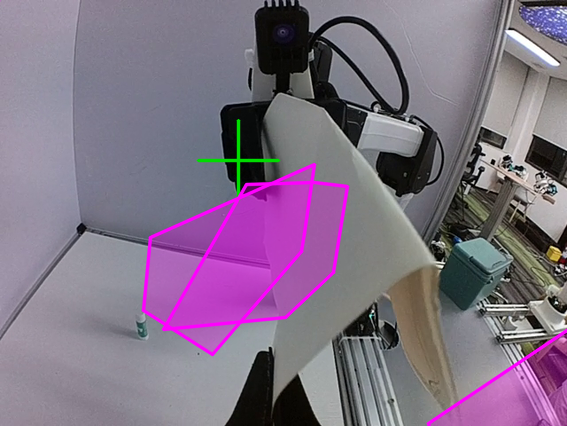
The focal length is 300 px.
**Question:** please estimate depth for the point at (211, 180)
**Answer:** 74.8 centimeters

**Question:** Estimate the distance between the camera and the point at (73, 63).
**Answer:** 57.9 centimeters

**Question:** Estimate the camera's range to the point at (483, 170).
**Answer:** 384.7 centimeters

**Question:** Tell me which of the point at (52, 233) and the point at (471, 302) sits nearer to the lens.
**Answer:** the point at (52, 233)

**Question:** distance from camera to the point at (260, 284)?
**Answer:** 75.9 centimeters

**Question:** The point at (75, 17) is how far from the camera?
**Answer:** 51.7 centimeters

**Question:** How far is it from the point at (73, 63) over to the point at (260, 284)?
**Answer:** 74.6 centimeters

